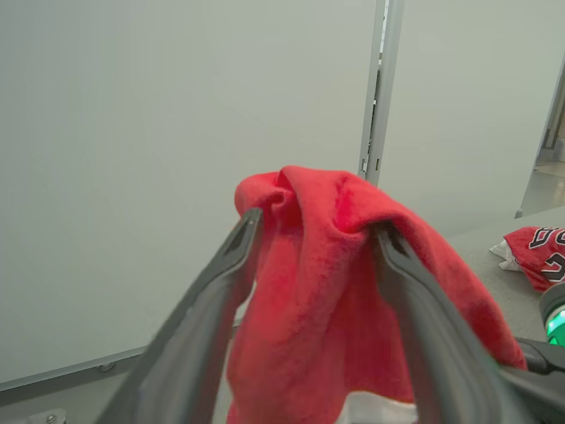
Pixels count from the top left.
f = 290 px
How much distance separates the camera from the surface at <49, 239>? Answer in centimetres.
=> The surface at <49, 239> has a depth from the camera of 60.1 cm.
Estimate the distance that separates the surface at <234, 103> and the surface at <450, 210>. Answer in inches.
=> A straight line from the surface at <234, 103> to the surface at <450, 210> would be 35.7 in long.
